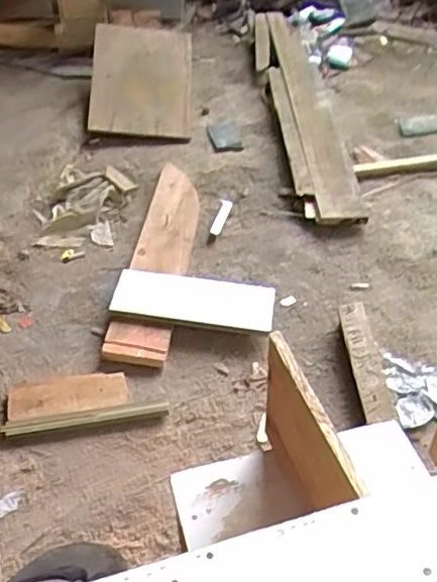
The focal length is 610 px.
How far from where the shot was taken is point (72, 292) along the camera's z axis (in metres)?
1.067

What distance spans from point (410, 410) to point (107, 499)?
459mm

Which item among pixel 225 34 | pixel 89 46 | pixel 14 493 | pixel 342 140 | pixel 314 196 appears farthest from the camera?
pixel 225 34

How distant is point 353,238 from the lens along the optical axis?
119.6cm

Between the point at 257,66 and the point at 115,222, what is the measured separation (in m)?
0.790

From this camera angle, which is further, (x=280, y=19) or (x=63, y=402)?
(x=280, y=19)

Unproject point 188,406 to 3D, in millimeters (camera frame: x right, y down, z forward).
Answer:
(-45, 172, 886)

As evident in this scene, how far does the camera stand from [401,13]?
203.9 centimetres

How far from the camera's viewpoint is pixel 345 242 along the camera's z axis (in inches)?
46.73

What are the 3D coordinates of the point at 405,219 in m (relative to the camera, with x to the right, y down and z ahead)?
(0.382, -0.145, 1.259)

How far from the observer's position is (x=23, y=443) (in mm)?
825

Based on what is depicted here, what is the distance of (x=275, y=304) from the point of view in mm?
1040

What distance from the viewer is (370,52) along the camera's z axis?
185.2 cm

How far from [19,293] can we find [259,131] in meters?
0.743

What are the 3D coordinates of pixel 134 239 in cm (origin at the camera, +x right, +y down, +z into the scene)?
(-16.1, -9.8, 117.4)

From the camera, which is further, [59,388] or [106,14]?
[106,14]

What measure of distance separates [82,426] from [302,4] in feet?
5.728

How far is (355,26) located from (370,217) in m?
0.995

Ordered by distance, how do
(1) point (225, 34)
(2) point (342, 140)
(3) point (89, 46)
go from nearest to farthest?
(2) point (342, 140) < (3) point (89, 46) < (1) point (225, 34)

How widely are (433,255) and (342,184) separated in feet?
0.803

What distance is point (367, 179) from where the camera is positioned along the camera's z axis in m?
1.339

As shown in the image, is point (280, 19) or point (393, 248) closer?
point (393, 248)

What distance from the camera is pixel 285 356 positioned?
0.474 metres
